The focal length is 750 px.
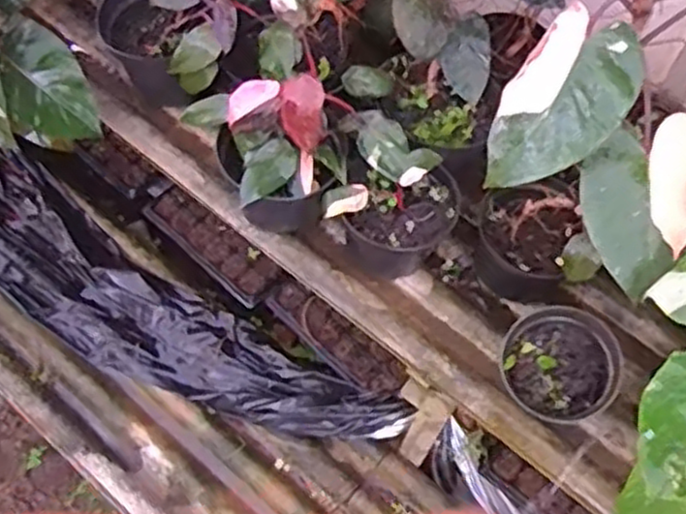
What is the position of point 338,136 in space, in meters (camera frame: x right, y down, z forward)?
(-0.006, -0.154, 0.969)

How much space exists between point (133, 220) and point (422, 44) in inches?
40.78

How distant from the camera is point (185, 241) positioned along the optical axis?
1316 millimetres

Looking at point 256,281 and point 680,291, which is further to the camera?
point 256,281

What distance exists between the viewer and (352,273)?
1014mm

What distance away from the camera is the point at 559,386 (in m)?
0.877

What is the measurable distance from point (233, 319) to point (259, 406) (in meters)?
0.162

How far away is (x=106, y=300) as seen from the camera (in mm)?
1266

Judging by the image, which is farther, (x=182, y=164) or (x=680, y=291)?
(x=182, y=164)

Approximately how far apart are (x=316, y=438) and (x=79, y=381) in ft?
1.284

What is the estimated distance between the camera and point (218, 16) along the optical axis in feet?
3.149

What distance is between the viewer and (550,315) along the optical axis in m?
0.895

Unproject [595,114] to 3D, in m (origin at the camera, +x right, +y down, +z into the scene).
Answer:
(0.235, -0.133, 0.712)

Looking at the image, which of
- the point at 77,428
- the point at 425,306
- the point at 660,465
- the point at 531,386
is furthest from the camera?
the point at 77,428

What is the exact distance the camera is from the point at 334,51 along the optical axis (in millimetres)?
1061

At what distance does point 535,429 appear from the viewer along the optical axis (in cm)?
91.3

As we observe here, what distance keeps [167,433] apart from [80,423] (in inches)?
5.30

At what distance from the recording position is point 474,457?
1.159 metres

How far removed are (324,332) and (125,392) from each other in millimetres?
333

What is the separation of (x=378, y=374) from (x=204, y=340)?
29.1 cm

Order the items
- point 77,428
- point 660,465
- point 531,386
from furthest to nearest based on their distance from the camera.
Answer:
point 77,428
point 531,386
point 660,465

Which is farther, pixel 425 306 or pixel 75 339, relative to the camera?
pixel 75 339

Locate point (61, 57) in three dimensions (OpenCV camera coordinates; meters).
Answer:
(-0.367, -0.260, 0.979)
